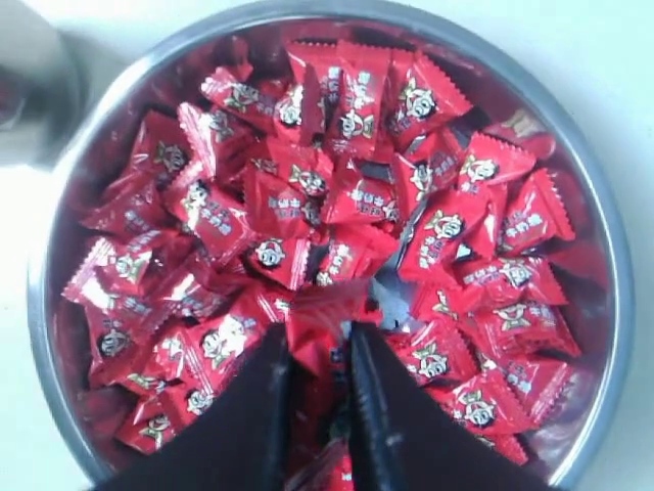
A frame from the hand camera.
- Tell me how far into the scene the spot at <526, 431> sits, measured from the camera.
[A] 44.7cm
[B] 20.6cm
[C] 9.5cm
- [B]
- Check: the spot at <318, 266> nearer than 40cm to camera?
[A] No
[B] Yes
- [B]
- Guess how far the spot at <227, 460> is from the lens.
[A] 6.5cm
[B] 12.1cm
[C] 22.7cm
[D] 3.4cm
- [A]
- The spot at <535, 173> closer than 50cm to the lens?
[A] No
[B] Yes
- [B]
